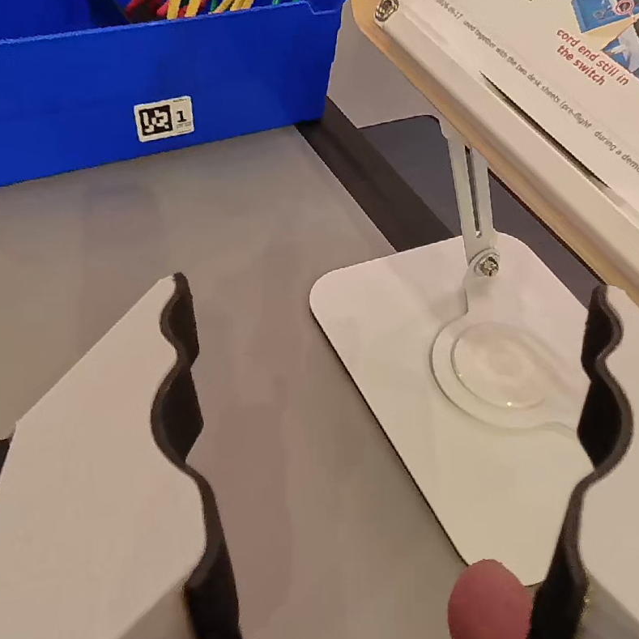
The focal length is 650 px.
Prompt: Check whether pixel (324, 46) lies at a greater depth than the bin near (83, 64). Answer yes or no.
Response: Yes.

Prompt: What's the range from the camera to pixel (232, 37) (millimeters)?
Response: About 462 mm.

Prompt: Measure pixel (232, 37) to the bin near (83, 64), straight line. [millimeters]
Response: About 98 mm.

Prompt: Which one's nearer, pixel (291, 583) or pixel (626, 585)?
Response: Pixel (626, 585).

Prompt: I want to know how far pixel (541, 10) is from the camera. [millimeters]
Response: About 258 mm.

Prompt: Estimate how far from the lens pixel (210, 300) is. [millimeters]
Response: About 414 mm.

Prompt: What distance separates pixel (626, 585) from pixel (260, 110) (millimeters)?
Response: About 499 mm.

